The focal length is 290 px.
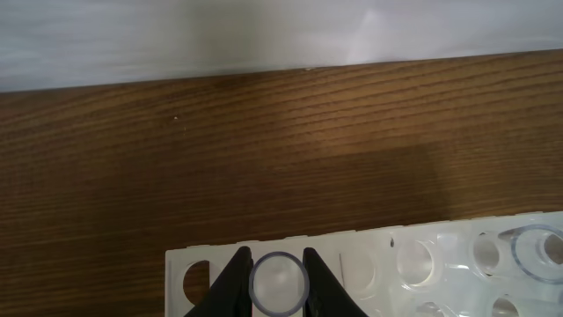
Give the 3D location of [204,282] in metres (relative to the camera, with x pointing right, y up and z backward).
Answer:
(-0.049, -0.085, -0.197)

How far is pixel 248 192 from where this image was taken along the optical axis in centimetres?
21.8

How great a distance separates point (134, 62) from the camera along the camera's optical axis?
227mm

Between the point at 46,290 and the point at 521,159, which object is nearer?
the point at 46,290

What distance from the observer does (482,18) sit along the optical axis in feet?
0.707

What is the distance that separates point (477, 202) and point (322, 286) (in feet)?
0.689

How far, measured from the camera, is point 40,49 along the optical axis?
0.670 feet

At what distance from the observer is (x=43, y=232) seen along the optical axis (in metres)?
0.208

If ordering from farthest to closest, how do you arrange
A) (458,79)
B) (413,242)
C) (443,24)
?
(458,79), (443,24), (413,242)

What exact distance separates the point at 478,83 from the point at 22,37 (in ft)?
1.169

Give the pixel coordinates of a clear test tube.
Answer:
(279, 283)

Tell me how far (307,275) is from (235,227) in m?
0.141

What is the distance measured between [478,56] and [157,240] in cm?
31.6

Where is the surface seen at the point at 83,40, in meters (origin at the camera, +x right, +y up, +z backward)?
(-0.136, 0.084, -0.200)

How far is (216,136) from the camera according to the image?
0.231m

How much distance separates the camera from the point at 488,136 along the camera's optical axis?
235 millimetres

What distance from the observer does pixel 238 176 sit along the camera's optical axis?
22.1cm

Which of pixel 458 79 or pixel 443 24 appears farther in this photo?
pixel 458 79
